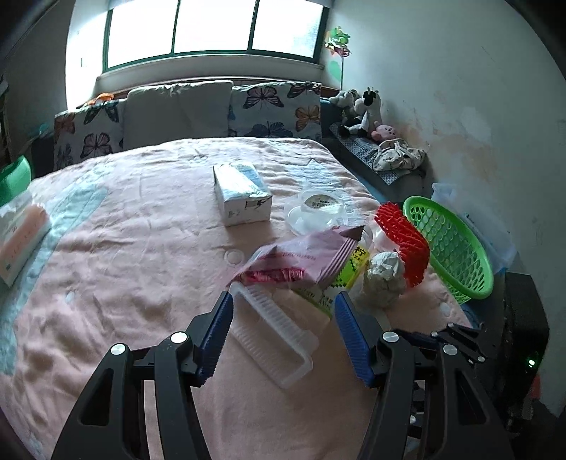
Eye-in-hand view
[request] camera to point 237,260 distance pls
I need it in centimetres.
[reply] 24.7 centimetres.
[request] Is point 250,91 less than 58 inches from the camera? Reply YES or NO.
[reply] YES.
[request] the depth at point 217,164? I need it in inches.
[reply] 16.1 inches.
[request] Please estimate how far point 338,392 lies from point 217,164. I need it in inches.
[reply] 16.8 inches.
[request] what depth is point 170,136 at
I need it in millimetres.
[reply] 902 millimetres.
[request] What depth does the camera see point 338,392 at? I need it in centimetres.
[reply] 15.5 centimetres.
